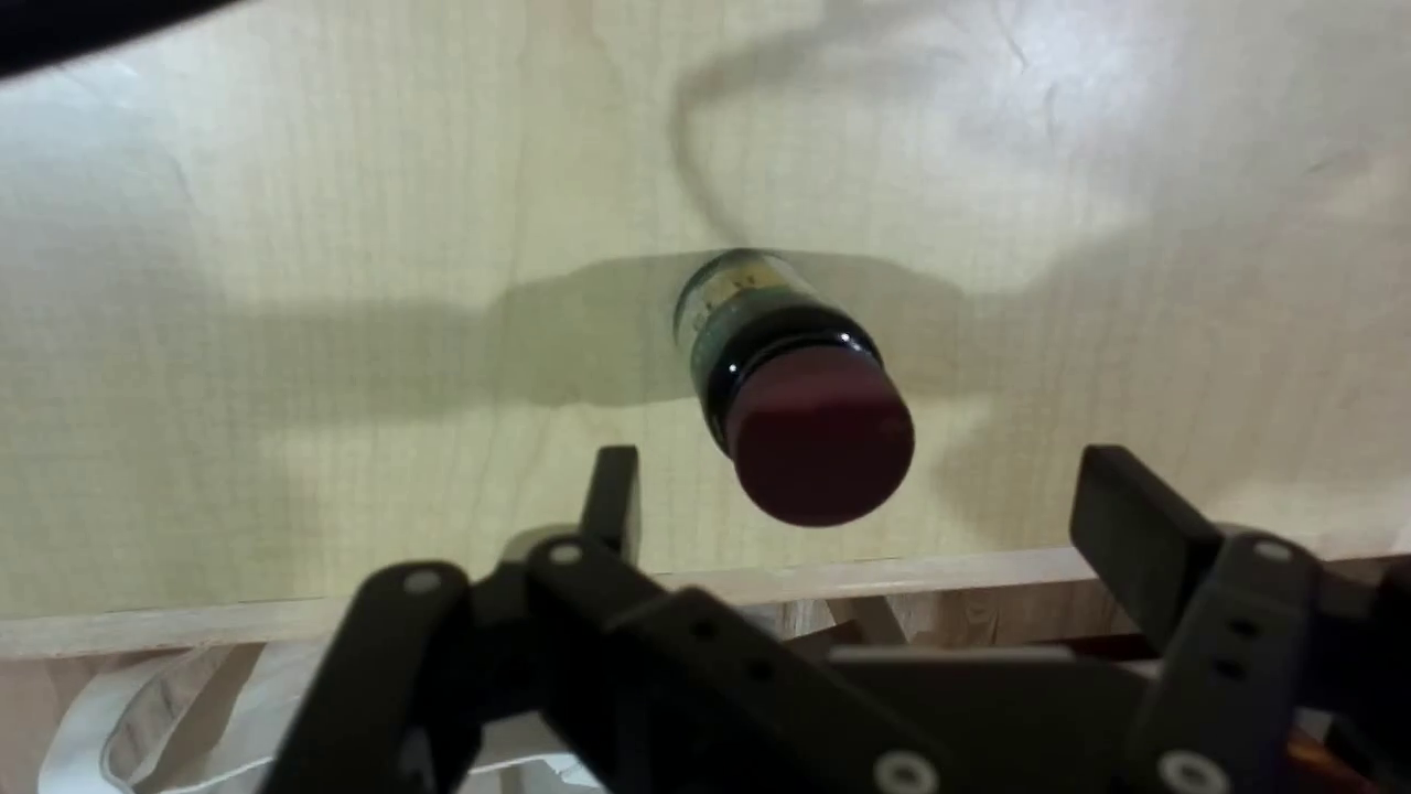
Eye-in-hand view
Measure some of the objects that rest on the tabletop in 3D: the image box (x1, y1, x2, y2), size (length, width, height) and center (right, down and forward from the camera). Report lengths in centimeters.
1. dark bottle with red cap: [674, 249, 914, 526], [4.5, 4.1, 9.6], [1.7, -0.9, 21.8] cm

